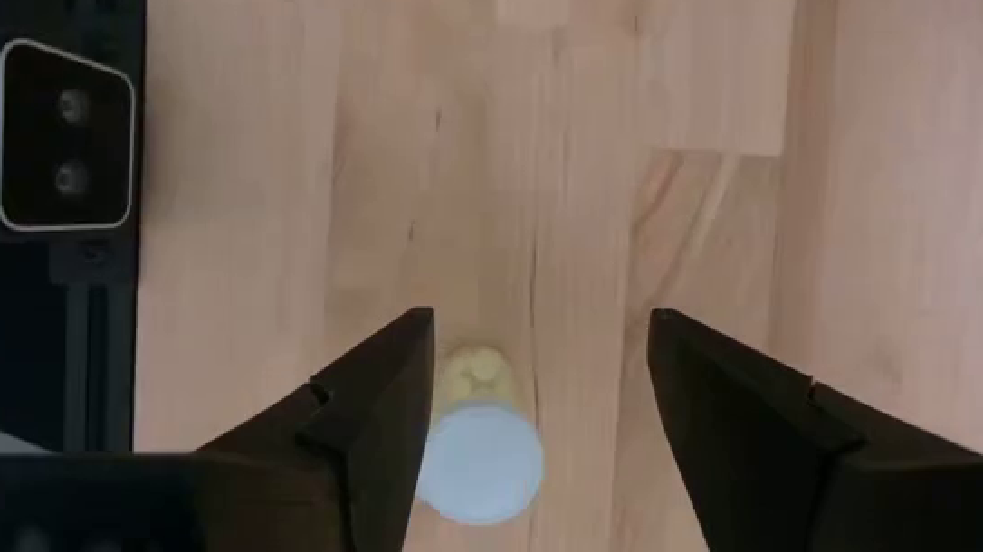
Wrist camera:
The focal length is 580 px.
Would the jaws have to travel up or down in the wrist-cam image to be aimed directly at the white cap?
down
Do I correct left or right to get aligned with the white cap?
left
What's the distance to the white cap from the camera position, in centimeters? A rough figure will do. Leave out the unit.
11
